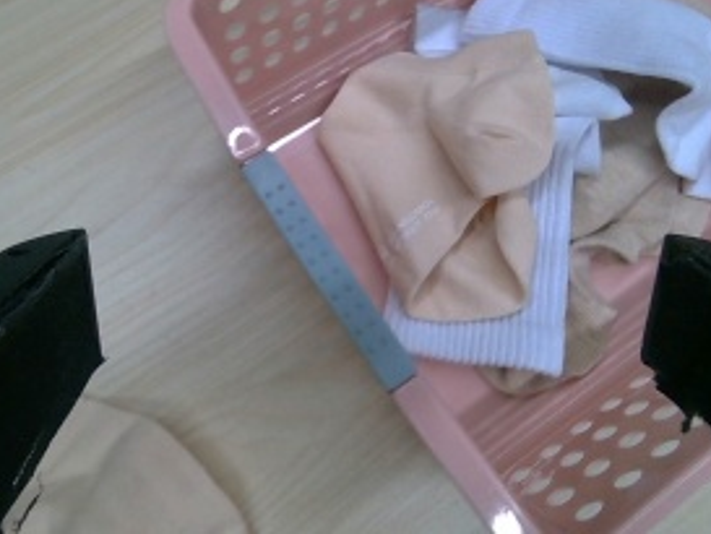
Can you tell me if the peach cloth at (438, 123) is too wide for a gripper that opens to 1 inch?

yes

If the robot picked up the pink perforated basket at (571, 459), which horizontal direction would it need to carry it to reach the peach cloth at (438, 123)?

left

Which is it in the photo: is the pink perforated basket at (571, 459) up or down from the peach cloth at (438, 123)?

down

